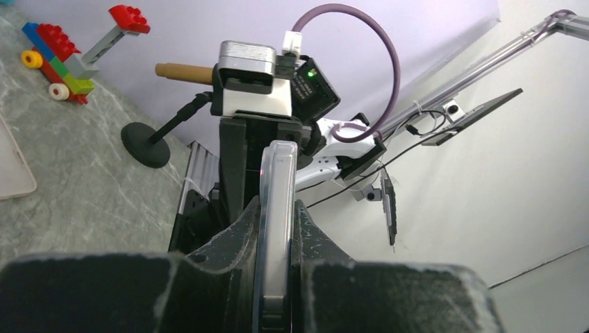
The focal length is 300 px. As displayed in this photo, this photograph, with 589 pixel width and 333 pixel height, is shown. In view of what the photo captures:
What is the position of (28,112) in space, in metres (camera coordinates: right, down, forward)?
(-0.402, -0.086, 0.449)

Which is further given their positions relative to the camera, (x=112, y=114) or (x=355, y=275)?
(x=112, y=114)

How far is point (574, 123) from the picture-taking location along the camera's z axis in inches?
47.43

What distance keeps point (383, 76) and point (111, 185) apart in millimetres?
703

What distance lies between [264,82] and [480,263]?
7.117 feet

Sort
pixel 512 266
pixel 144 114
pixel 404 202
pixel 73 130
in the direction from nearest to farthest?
pixel 73 130
pixel 144 114
pixel 404 202
pixel 512 266

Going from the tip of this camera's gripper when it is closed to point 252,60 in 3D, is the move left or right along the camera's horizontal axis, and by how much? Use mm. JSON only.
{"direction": "left", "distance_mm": 24}

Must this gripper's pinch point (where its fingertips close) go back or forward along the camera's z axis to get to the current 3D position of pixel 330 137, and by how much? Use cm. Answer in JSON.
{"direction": "forward", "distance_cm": 31.8}

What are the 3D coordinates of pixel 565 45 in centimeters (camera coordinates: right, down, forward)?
(89.2, -40.5, 97.7)

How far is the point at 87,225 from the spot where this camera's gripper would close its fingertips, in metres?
0.409

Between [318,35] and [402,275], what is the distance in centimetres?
75.2

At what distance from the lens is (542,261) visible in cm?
202.8

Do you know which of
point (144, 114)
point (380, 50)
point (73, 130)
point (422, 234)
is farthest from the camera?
point (422, 234)

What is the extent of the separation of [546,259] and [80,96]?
2.673 meters

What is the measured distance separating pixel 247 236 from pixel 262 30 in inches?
26.39

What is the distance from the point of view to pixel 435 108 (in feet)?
2.629

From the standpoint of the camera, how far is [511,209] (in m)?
1.543

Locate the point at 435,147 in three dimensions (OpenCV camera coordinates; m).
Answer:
(0.561, -0.083, 1.185)

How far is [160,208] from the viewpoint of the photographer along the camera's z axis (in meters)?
0.571

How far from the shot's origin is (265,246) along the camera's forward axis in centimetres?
9.0

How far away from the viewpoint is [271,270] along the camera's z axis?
85 millimetres

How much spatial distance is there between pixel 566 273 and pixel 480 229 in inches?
32.23

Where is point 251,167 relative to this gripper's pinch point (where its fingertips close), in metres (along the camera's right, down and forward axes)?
(-0.030, -0.018, 0.109)

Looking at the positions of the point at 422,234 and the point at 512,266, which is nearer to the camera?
the point at 422,234

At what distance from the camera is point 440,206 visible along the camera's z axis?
1.435m

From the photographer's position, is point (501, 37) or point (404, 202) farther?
point (404, 202)

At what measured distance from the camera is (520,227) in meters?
1.678
